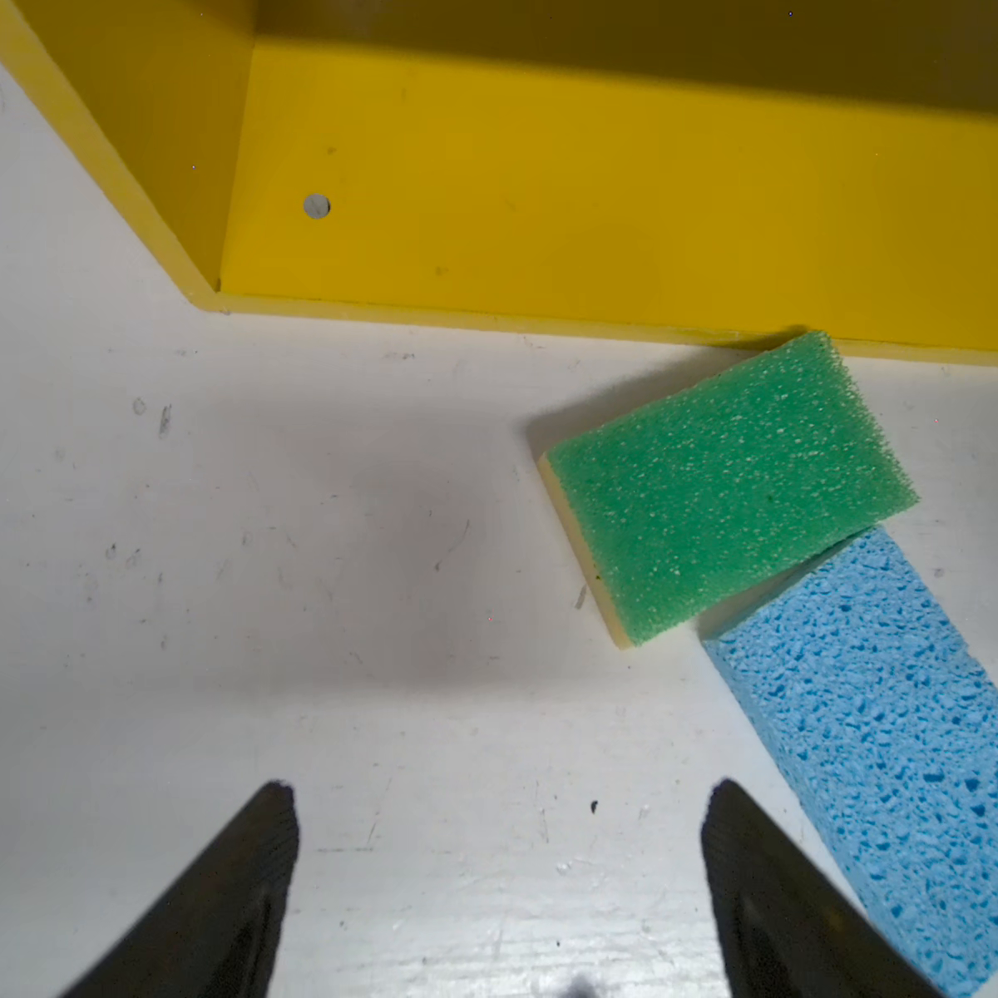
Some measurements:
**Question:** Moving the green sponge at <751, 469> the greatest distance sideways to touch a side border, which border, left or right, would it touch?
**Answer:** left

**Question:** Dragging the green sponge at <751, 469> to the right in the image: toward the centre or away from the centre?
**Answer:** away from the centre

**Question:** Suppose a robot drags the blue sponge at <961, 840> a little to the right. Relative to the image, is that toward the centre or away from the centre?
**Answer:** away from the centre

